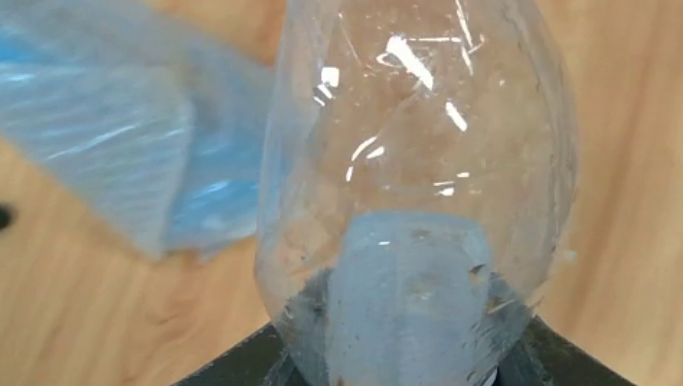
So which is further, the spot at <228, 153> or the spot at <108, 291>? Format: JSON
Answer:
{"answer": "spot at <108, 291>"}
Say the depth of the spot at <677, 100>. I need it in centimetres. Format: JSON
Answer:
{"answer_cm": 32.2}
Going by depth from the camera, is the spot at <360, 18> the nearer one relative to the spot at <590, 169>? Format: JSON
Answer:
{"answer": true}
Which of the spot at <149, 43> and the spot at <237, 314> is at the greater distance from the camera? Format: JSON
Answer:
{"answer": "spot at <237, 314>"}
Give the 3D distance separating the spot at <228, 153> and the spot at <237, 314>. I need it in centimetres. Format: JSON
Answer:
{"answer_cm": 10.6}
Using depth, how far is the spot at <590, 169> from the spot at <677, 100>? I need it in centimetres. Format: JSON
Answer:
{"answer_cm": 6.1}
